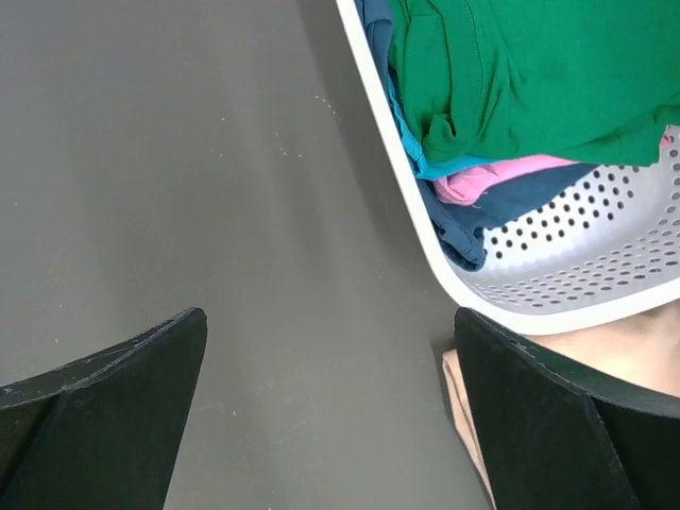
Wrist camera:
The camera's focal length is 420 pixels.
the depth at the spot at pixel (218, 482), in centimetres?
Approximately 33.2 cm.
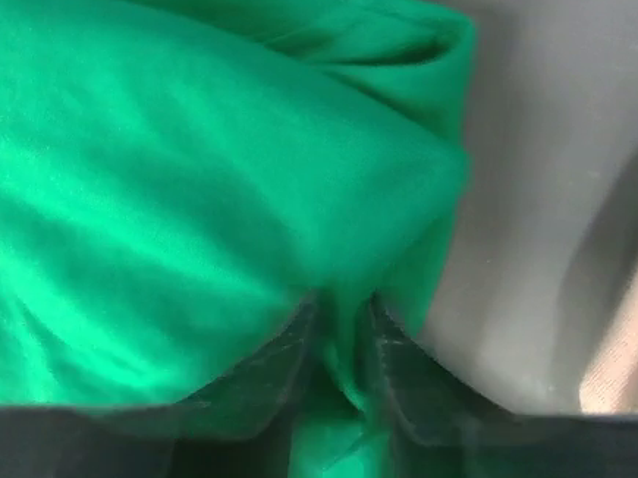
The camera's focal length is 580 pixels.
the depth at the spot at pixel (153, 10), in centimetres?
Approximately 14.6 cm.
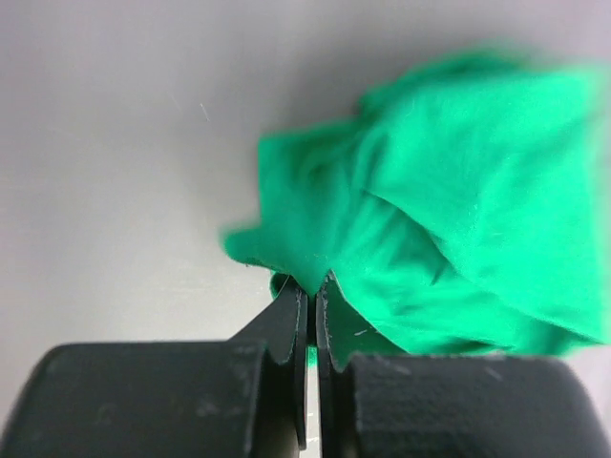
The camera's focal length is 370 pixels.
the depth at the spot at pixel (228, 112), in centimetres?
Approximately 19.8 cm.
